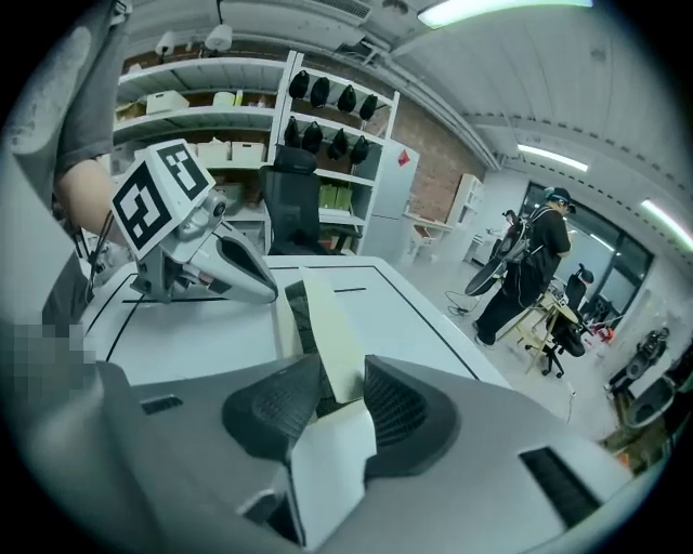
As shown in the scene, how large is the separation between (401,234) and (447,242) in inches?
52.39

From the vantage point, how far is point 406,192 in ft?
5.92

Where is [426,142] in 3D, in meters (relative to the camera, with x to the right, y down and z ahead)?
(1.341, -2.240, 2.129)

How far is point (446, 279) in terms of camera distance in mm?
2387

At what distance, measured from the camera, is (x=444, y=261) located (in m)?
3.14

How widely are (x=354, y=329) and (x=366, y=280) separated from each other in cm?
12.5

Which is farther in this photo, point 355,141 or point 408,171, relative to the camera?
point 408,171

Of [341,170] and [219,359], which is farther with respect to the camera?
[341,170]

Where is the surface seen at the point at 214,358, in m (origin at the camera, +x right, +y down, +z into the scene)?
(-0.130, 0.083, 0.126)

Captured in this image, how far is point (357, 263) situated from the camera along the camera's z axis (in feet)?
1.20

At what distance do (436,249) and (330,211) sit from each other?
2268 mm

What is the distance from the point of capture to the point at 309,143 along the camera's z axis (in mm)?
1069

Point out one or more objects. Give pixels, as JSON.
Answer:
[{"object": "thin lid", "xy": [330, 326]}]

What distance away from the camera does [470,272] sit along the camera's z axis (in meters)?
2.97

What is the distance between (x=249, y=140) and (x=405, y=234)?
7.759 feet

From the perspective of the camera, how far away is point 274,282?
0.20m

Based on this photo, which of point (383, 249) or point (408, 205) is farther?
point (408, 205)

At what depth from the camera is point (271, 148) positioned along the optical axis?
1.01m
